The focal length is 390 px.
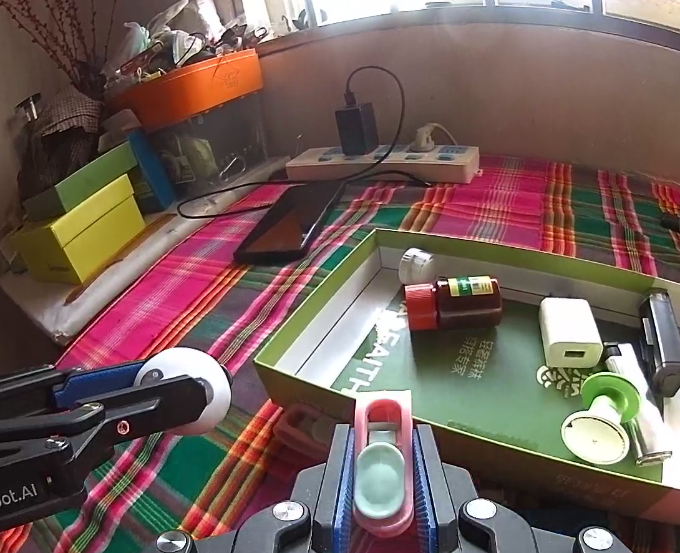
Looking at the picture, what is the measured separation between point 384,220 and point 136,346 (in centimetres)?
25.4

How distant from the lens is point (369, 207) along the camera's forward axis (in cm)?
40.3

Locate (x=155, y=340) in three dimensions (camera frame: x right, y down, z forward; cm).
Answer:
(-15.8, 4.8, 29.7)

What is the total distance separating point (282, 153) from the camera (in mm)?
680

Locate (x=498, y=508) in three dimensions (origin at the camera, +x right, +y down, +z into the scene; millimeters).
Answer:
(34, 50, 68)

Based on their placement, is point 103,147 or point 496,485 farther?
point 103,147

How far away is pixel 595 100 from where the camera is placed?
374 millimetres

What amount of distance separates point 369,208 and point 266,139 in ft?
1.20

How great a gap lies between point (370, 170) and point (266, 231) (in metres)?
0.16

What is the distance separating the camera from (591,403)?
149 mm

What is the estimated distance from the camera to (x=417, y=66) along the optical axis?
48.2 cm

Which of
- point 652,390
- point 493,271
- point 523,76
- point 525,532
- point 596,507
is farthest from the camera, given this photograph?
point 523,76

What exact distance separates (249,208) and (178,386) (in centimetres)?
37.1

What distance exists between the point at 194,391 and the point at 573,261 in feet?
0.74

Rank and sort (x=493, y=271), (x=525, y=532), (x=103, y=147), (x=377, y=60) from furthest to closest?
(x=103, y=147)
(x=377, y=60)
(x=493, y=271)
(x=525, y=532)

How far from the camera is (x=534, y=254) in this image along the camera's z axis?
0.742ft

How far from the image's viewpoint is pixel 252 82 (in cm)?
57.7

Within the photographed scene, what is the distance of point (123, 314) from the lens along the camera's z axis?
346 mm

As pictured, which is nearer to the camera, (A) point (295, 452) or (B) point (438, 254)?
(A) point (295, 452)

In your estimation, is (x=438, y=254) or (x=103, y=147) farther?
(x=103, y=147)

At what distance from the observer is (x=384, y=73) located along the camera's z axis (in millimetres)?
511

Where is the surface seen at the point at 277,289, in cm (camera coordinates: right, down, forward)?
(-5.1, 1.0, 31.2)

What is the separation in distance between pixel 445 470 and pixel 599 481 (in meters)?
0.08
